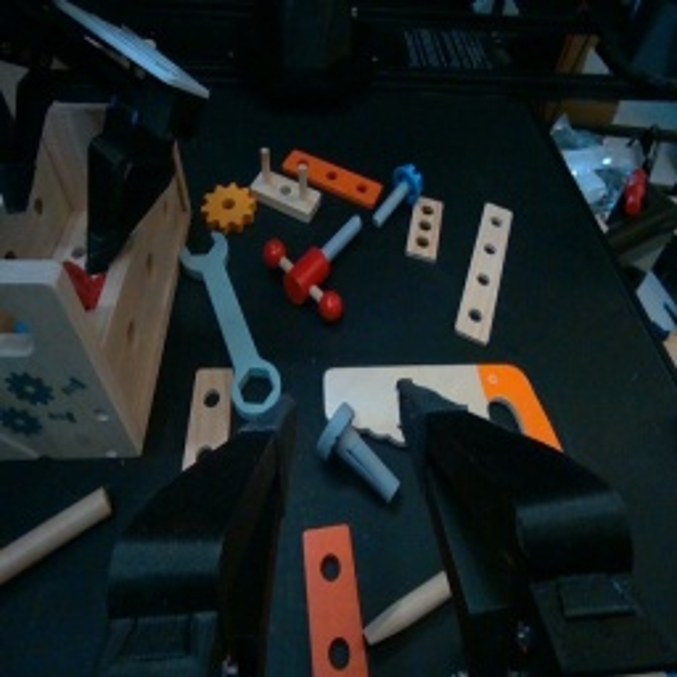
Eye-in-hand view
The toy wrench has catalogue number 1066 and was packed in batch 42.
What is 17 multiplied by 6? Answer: 17 multiplied by 6 is 102.
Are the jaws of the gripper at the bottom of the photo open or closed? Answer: Open
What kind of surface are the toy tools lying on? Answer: A black tabletop
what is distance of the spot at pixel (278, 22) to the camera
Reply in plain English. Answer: Looks like 18.8 in.
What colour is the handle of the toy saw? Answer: The toy saw's handle is orange.
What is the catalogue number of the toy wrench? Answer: The toy wrench's catalogue number is 1066.
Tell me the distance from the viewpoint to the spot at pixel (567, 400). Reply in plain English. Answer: Roughly 12.0 in.
